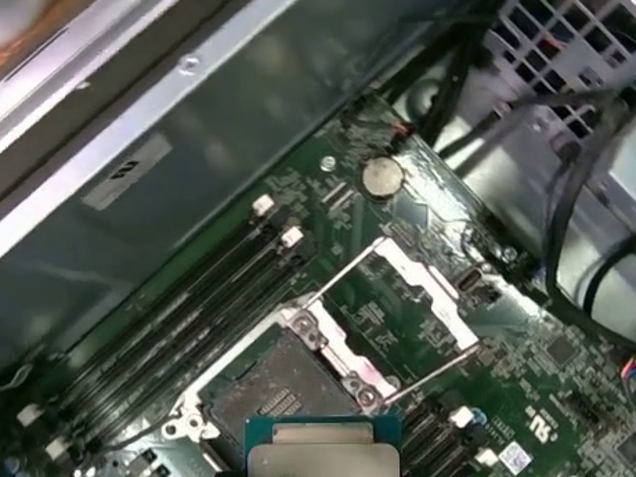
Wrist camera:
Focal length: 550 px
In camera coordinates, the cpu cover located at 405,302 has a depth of 27 cm.
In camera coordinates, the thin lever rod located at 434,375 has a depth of 27 cm.
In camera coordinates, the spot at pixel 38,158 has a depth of 12 cm.
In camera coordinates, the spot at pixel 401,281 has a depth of 27 cm.
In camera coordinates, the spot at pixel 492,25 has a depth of 29 cm.
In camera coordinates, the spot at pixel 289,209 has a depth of 28 cm.
